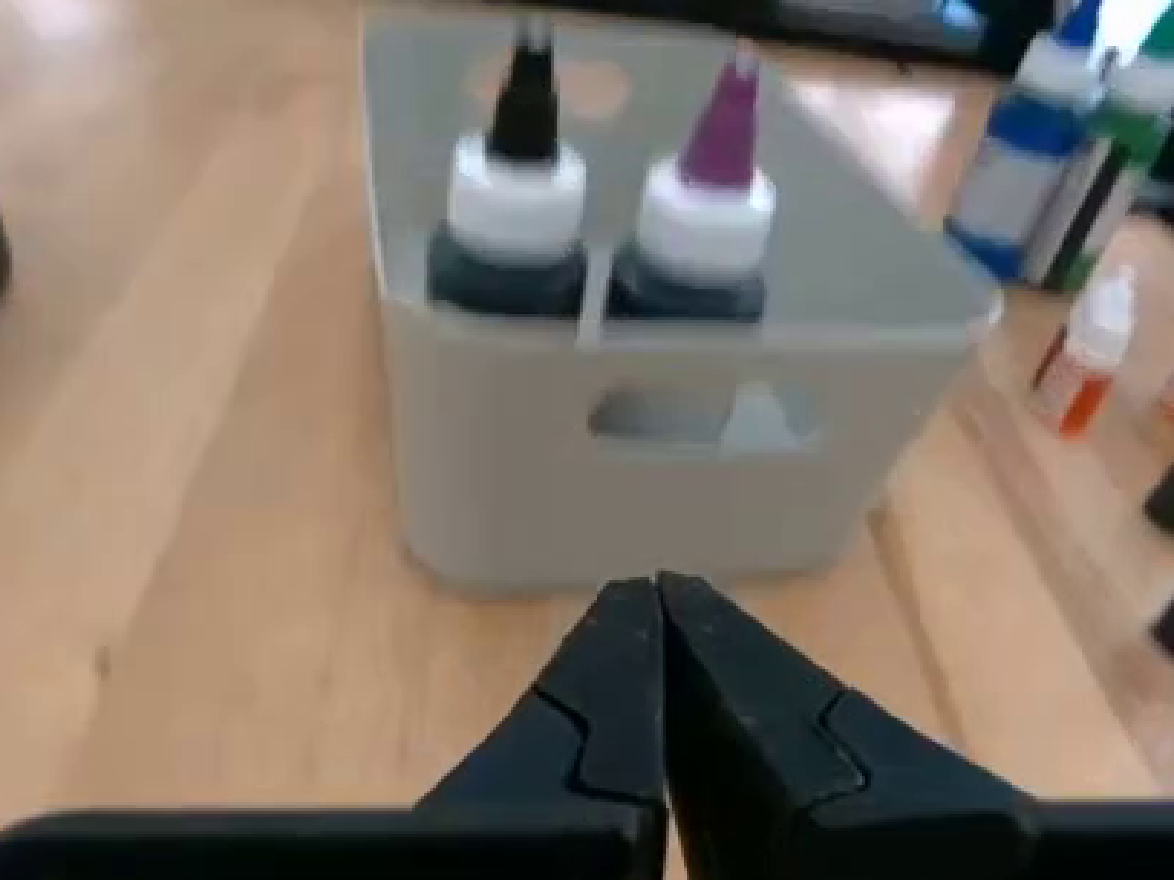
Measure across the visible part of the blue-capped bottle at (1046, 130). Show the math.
Real size: about 3.5 cm
Edges: (997, 107), (1080, 147)
Size in the image = sqrt((1080 - 997)^2 + (147 - 107)^2) = 92 px
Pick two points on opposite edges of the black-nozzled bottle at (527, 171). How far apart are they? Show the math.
Real size: about 2.7 cm
Edges: (451, 171), (584, 171)
Size in the image = 584 - 451 = 133 px
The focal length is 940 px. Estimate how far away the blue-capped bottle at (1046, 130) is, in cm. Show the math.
Distance from the camera = focal length * real size / size in the image = 940 * 3.5 / 92 = 35.8 cm
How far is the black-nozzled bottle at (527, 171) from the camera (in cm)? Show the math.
Distance from the camera = focal length * real size / size in the image = 940 * 2.7 / 133 = 19.1 cm
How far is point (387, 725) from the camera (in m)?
0.195
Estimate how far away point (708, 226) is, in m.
0.189
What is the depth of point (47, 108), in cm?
39.5
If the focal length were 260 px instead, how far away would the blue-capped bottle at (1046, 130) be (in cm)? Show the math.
Distance from the camera = focal length * real size / size in the image = 260 * 3.5 / 92 = 9.9 cm
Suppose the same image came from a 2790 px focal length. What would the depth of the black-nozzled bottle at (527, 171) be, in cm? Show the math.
Distance from the camera = focal length * real size / size in the image = 2790 * 2.7 / 133 = 56.6 cm
